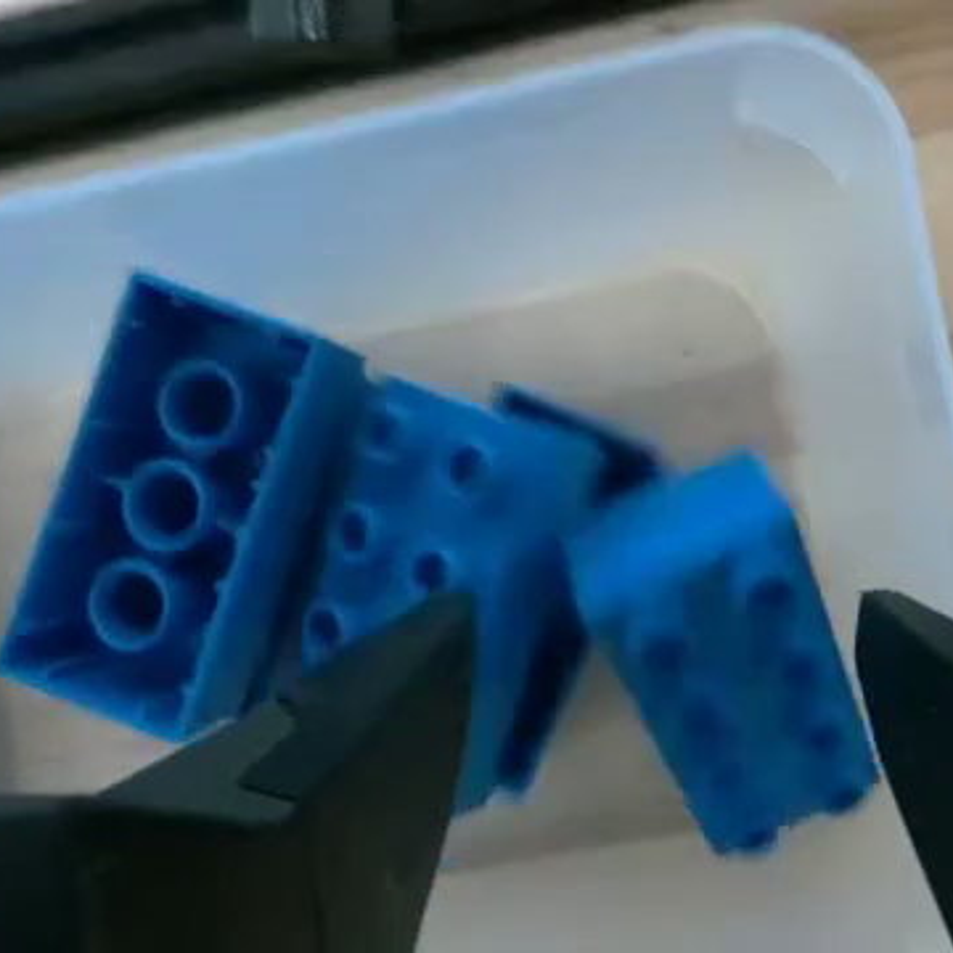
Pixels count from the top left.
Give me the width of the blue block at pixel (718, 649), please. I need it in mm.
Approximately 29 millimeters.

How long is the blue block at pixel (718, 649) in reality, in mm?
Approximately 53 millimeters.

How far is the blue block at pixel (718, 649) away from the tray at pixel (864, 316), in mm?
Approximately 83 millimeters.

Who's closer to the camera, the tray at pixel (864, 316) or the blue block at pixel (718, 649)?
The blue block.

